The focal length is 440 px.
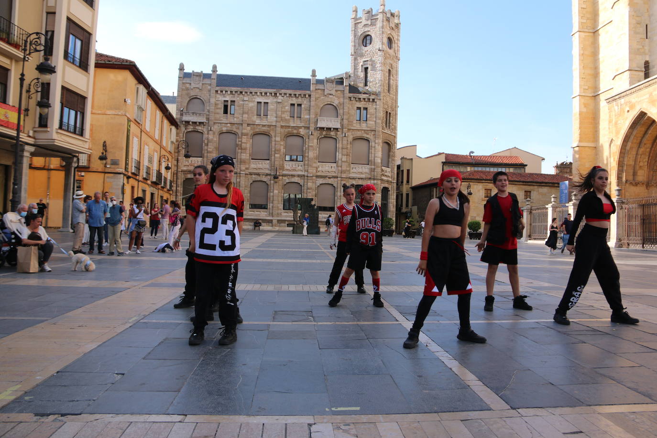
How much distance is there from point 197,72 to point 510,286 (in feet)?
153

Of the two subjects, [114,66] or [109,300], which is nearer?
[109,300]

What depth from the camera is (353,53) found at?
53.1m

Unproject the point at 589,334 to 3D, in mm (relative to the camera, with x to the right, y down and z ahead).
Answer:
(2768, 1228, 4711)

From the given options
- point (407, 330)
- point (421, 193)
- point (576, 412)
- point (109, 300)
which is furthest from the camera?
point (421, 193)

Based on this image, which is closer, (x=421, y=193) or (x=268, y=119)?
(x=268, y=119)

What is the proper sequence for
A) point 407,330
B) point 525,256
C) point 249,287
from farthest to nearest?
point 525,256, point 249,287, point 407,330

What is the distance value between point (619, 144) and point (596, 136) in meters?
4.20

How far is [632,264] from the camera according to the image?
14.4 meters

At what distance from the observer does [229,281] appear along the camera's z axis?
4227mm

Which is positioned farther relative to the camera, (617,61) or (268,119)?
(268,119)

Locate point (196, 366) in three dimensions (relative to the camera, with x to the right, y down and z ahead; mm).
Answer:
(-1041, 1170, 3516)

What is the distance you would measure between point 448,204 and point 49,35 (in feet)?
71.8

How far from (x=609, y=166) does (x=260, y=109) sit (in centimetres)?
3341

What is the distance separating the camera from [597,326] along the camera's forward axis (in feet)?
16.7

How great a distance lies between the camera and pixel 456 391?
3.10 metres

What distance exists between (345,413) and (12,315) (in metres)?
4.38

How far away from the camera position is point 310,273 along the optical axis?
393 inches

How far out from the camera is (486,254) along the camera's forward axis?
6.16 metres

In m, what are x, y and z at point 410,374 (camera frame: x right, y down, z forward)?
(0.64, 1.20, 3.45)

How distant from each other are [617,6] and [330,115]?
87.9 feet

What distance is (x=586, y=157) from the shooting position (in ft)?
125

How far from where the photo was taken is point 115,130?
2770 centimetres
